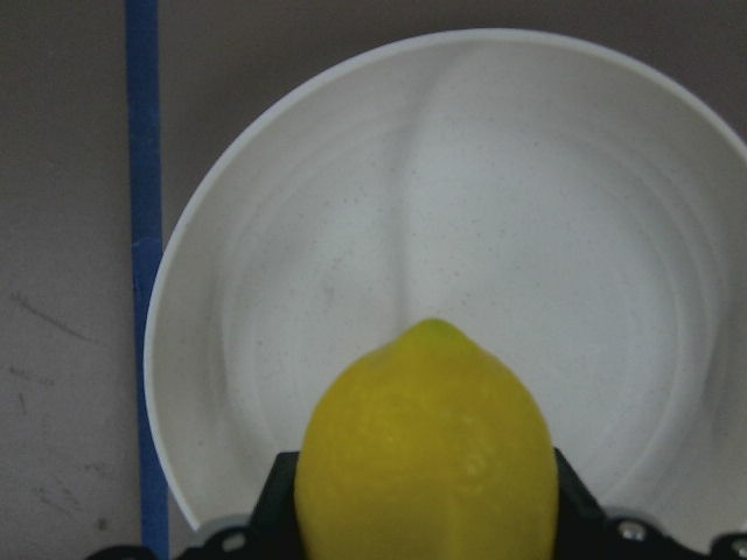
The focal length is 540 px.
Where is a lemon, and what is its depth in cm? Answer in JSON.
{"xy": [426, 461], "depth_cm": 11.7}
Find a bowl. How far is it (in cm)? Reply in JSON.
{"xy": [522, 187], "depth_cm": 17.3}
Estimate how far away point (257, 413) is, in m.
0.18
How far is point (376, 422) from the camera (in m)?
0.12
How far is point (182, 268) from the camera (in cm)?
15.5
